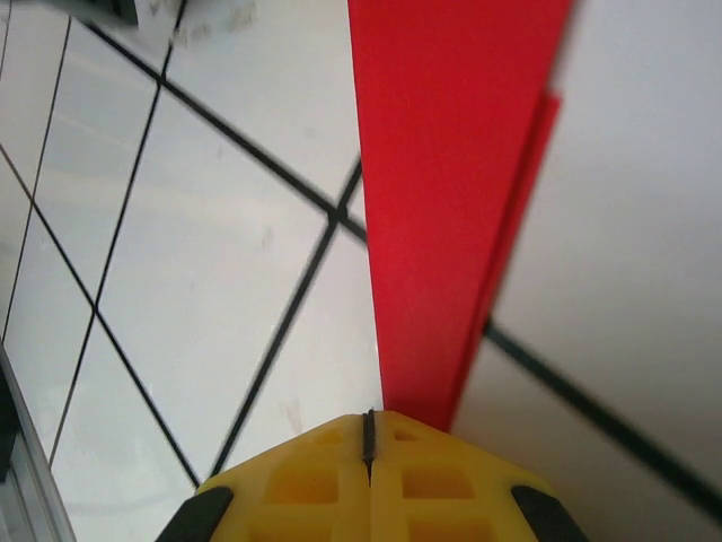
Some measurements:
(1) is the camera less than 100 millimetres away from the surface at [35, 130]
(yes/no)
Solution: no
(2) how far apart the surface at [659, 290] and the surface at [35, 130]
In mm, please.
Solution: approximately 295 millimetres
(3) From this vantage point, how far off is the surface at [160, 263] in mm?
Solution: approximately 157 millimetres
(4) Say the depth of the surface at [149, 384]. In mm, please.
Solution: approximately 162 millimetres
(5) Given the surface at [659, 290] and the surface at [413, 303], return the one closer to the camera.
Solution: the surface at [659, 290]
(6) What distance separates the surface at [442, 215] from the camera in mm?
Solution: approximately 85 millimetres
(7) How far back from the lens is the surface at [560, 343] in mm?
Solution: approximately 75 millimetres
